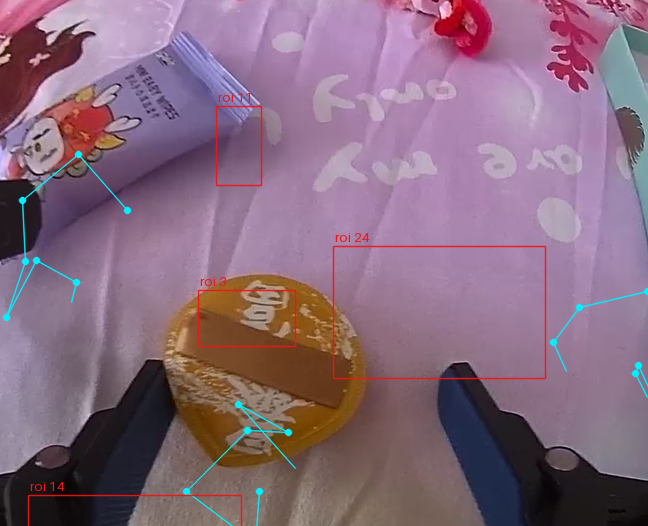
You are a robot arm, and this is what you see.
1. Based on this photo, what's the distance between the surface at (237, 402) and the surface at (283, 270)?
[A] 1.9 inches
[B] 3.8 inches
[A]
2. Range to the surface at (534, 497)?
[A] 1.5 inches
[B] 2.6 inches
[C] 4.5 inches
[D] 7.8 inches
[B]
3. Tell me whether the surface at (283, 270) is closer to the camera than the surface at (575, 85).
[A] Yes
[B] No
[A]
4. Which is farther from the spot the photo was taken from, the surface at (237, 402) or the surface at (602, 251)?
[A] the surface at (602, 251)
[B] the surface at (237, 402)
[A]
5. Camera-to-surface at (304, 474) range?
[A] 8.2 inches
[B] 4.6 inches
[B]
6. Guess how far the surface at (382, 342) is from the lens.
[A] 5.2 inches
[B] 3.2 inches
[A]
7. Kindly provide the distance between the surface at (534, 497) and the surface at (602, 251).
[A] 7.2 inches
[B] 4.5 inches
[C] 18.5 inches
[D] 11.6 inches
[B]
